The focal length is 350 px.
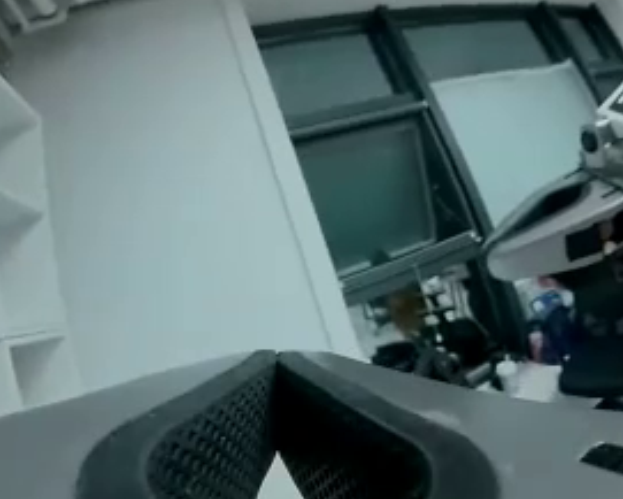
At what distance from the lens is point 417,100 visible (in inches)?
70.53

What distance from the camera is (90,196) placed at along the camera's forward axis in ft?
3.697

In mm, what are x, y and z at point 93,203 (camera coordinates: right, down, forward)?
(-805, -148, 1127)

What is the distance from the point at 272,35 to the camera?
173.5 centimetres

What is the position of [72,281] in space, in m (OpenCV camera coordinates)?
(-0.839, 0.144, 1.078)

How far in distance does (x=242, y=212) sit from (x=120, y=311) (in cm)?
56.4

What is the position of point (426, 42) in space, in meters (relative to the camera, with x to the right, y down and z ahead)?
(0.798, -1.332, 2.004)

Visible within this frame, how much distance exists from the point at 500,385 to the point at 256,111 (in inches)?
65.71

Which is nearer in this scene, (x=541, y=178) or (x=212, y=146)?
(x=212, y=146)

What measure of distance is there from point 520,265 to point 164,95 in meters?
1.413

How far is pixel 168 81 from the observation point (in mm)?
1254

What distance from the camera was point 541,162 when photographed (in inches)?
78.65

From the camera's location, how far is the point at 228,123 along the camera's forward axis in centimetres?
129.6

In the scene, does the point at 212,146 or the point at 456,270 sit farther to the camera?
the point at 456,270

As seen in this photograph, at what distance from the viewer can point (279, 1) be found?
5.092 ft

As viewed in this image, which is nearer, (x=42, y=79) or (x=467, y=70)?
(x=42, y=79)

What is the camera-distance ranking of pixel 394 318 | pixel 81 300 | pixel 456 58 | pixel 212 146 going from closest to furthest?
pixel 81 300, pixel 212 146, pixel 394 318, pixel 456 58

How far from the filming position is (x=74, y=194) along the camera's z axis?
3.646ft

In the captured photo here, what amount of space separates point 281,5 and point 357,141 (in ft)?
2.860

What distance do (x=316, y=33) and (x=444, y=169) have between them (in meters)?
1.101

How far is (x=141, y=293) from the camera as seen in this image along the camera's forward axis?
113.7 centimetres

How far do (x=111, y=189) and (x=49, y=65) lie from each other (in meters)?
0.705

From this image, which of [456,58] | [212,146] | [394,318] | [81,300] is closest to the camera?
[81,300]
